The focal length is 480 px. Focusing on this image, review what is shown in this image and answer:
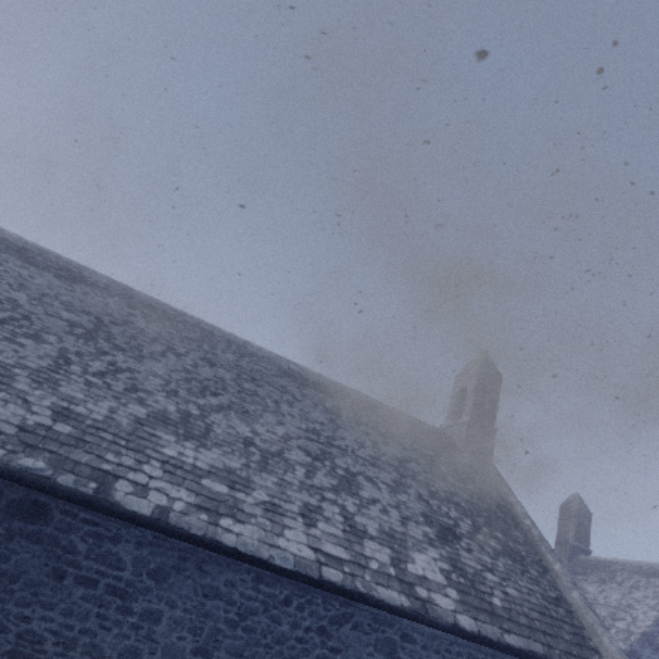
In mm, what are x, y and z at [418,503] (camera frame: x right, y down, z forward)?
(2376, 4665, 12482)

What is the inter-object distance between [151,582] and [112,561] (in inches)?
27.8

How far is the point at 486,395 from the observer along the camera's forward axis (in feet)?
61.9

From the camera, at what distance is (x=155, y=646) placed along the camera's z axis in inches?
294

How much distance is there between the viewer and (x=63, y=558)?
24.4ft

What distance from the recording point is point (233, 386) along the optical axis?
521 inches

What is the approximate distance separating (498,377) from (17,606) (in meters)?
16.8

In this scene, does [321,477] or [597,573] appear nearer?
[321,477]

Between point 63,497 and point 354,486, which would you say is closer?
point 63,497

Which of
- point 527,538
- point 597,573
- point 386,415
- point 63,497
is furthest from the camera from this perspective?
point 597,573

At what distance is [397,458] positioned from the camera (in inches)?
558

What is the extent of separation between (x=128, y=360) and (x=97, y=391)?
71.1 inches

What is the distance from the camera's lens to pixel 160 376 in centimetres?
1187

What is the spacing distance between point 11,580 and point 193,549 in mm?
2606

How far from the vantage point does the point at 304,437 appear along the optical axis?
1262 centimetres

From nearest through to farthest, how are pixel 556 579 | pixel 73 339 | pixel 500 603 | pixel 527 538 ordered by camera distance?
pixel 500 603
pixel 73 339
pixel 556 579
pixel 527 538

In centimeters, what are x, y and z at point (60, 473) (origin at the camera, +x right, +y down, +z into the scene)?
(-437, 238, 782)

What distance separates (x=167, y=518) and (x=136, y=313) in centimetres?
817

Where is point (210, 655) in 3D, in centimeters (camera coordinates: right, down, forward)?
(-192, 534, 767)

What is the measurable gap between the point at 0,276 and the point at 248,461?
8315 millimetres

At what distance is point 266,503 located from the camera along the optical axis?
960 centimetres

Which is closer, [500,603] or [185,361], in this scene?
[500,603]

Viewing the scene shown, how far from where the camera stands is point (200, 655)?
7621 mm
